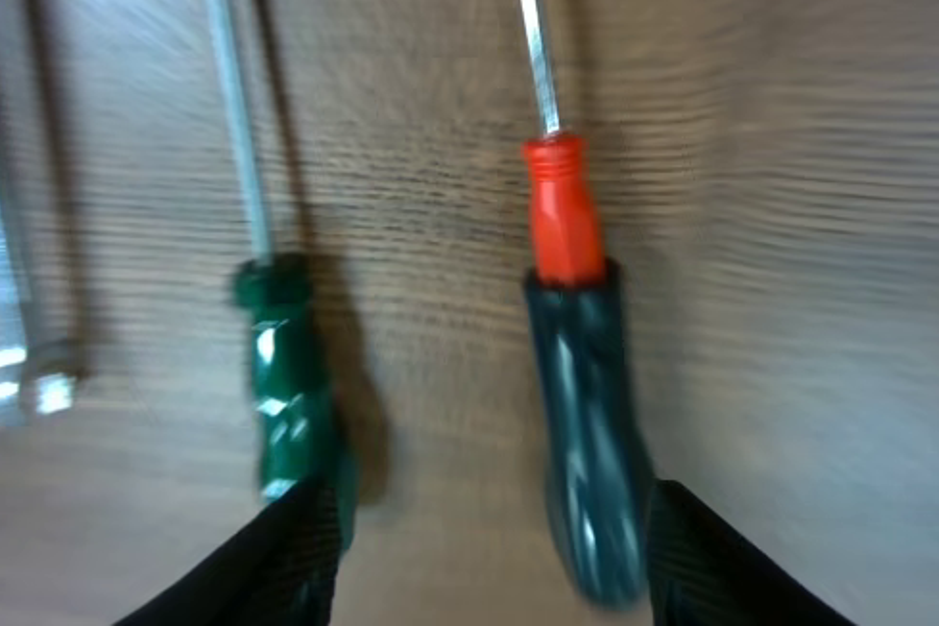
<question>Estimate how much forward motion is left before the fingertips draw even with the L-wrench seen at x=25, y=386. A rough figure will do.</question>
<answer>The L-wrench seen at x=25, y=386 is 5 cm ahead.</answer>
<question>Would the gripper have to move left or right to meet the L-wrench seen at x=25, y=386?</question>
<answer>Pretty sure it's left.</answer>
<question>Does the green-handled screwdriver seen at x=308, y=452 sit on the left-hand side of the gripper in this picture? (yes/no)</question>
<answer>yes</answer>
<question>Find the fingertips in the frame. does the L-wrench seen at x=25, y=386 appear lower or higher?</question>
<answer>The L-wrench seen at x=25, y=386 is higher in the frame.</answer>
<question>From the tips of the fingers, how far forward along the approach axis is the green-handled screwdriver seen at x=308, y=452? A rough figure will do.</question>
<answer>3 cm from the fingertips.</answer>
